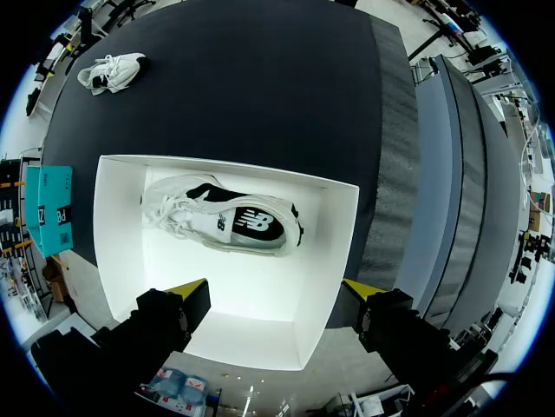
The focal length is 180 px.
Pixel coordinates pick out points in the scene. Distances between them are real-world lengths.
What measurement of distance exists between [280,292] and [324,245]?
14.7cm

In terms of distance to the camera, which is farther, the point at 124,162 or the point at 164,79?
the point at 164,79

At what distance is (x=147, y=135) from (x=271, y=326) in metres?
0.497

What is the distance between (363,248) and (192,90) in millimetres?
497

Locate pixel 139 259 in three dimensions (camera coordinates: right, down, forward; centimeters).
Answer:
(-30.7, 10.4, 31.9)

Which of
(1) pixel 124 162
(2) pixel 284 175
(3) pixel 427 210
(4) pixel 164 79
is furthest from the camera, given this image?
(3) pixel 427 210

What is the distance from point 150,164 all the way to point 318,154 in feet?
1.060

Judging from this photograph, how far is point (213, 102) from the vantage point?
30.4 cm

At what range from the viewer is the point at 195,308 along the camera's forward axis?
7.9cm

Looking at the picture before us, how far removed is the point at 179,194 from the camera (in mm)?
258

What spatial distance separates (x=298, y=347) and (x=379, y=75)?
632 millimetres

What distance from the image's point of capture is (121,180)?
0.243 meters

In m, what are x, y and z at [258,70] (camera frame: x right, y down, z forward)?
(-0.035, -0.297, 0.297)

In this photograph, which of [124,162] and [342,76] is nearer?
[124,162]

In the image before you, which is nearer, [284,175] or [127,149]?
[284,175]

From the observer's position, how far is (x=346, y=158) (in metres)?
0.324

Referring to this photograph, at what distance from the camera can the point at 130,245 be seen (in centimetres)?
28.9

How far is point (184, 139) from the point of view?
312 millimetres

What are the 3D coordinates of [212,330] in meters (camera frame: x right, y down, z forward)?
(-0.127, 0.233, 0.295)

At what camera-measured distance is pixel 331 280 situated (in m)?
0.224

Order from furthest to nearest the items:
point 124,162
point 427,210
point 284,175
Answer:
point 427,210 → point 124,162 → point 284,175

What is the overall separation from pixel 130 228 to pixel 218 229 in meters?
0.220

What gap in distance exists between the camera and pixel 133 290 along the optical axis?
0.291m
